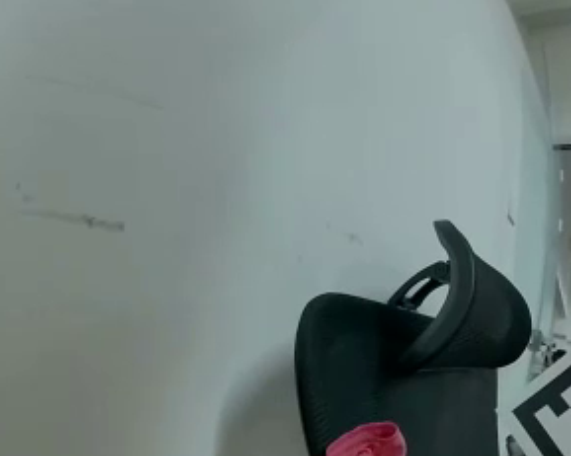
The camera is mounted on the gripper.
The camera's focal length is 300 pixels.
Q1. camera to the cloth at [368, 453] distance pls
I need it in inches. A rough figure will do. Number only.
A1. 7

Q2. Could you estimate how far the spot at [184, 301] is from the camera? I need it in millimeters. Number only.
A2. 254

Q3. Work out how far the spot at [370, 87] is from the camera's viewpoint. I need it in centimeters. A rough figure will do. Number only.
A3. 44

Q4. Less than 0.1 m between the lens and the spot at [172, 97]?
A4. no

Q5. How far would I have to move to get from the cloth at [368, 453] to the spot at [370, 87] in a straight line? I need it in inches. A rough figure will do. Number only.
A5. 18

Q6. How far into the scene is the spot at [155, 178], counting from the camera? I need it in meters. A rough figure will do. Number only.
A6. 0.26

